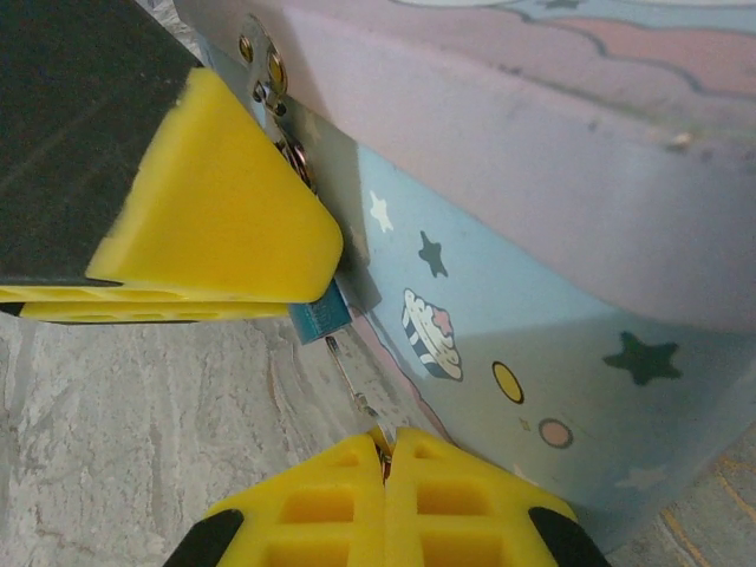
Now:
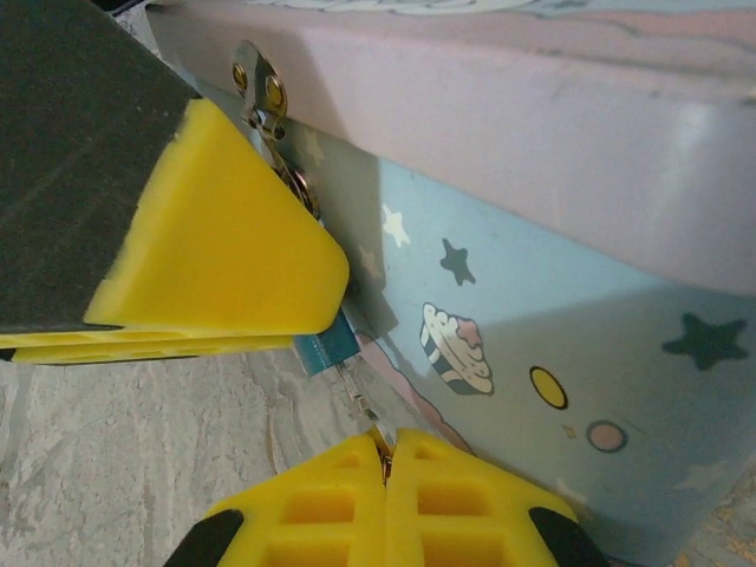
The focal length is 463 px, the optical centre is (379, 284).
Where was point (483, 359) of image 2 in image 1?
moved
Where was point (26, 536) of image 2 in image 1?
[37, 474]
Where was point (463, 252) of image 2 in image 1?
moved
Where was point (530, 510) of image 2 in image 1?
on the gripper
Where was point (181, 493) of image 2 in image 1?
[186, 429]
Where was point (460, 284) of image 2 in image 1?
moved
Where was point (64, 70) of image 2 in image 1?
moved
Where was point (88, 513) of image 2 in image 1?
[96, 450]
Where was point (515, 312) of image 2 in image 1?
moved
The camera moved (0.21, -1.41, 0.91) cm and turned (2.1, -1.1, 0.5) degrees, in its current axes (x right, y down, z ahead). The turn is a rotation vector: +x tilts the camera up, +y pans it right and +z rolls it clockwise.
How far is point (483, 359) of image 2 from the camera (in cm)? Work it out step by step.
Same point in image 1: it moved, so can't triangulate
Depth ≈ 7.2 cm
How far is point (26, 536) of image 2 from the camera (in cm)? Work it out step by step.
Same point in image 1: (37, 474)
Lens distortion: small
Corrected for the turn = (37, 474) rotated by (-2.1, 1.1, -0.5) degrees = (47, 494)
Shift in y = 494 - 536 = -42 px
Pixels from centre = 494 - 284 = 210 px
Depth = (focal length × move down - pixels from centre × move ahead) / shift = (463 × (-1.41) - 210 × 0.91) / (-42) = (-652.83 - 191.1) / (-42) = -843.93 / (-42) = 20.1 cm
